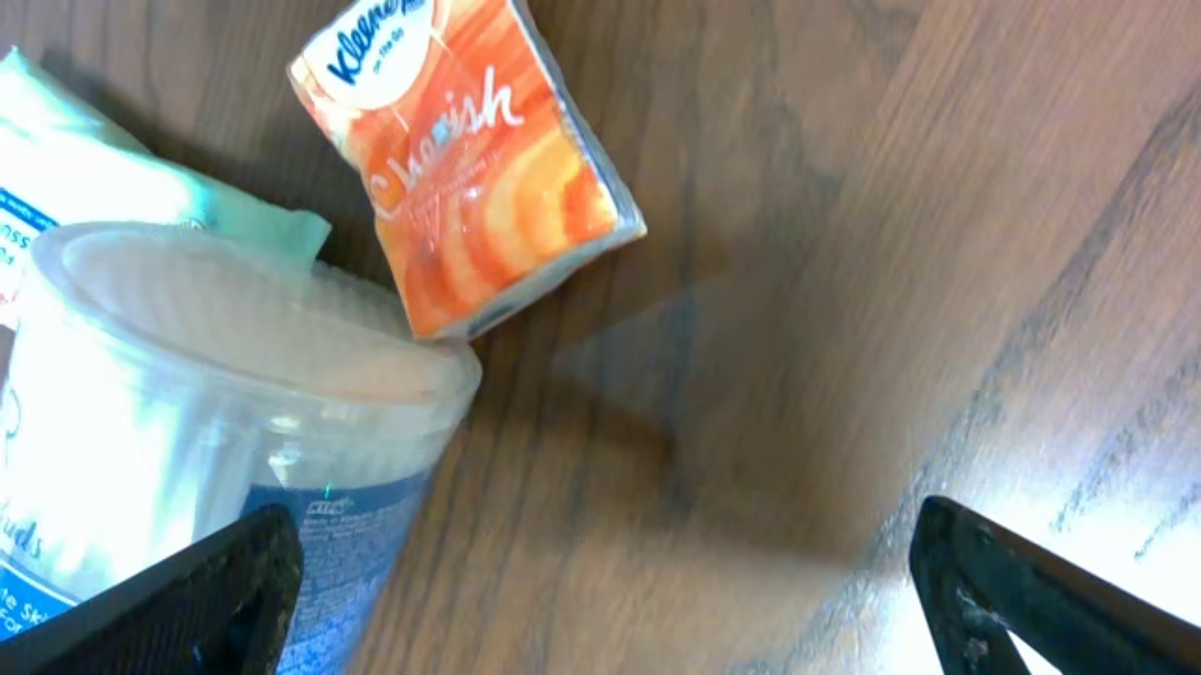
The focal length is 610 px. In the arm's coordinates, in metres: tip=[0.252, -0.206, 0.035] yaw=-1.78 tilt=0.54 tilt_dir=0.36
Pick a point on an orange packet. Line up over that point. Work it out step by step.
Orange packet: at (426, 81)
Spot straight below the gripper: (659, 490)
Error right in the image ≈ -0.041 m
Error up in the image ≈ 0.087 m
Image right, in the arm's axes = (cos(yaw), sin(yaw)) = (cos(-1.78), sin(-1.78)) = (-0.208, -0.978)
Image up, in the arm's axes = (-sin(yaw), cos(yaw)) = (0.978, -0.208)
Move = error right × image right + error up × image up = -0.041 × (-0.208, -0.978) + 0.087 × (0.978, -0.208) = (0.094, 0.022) m
New position = tip + move = (0.252, -0.206) + (0.094, 0.022) = (0.346, -0.184) m
Distance to move = √(0.094² + 0.022²) = 0.097 m
Lined up before moving (within 0.02 m)? 0.097 ≥ 0.02, so no
